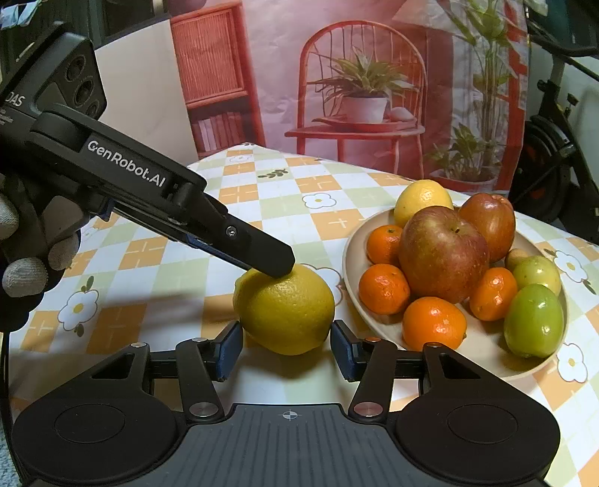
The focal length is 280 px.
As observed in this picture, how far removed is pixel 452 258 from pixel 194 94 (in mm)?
795

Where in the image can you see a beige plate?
(486, 350)

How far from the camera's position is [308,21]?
557 mm

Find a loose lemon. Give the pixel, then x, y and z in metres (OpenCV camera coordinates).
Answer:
(286, 308), at (0.000, 0.021, 0.127)

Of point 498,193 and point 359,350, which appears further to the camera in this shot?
point 498,193

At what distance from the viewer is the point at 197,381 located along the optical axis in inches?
2.74

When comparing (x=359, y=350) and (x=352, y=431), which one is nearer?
(x=352, y=431)

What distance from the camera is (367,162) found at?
0.85m

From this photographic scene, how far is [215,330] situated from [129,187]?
0.14 metres

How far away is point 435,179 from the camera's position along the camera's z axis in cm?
89.1

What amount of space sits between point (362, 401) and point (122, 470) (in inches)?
2.21

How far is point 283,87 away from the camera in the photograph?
68.4cm

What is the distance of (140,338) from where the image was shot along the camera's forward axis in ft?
0.64

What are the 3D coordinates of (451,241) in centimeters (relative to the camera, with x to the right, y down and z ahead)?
(9.9, -1.2, 14.8)

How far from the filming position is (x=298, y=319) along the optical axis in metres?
0.13

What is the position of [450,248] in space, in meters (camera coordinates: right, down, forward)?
(0.097, -0.008, 0.147)

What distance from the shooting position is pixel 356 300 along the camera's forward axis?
171mm

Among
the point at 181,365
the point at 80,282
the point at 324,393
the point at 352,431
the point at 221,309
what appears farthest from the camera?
the point at 80,282

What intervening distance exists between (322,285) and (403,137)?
0.85 m
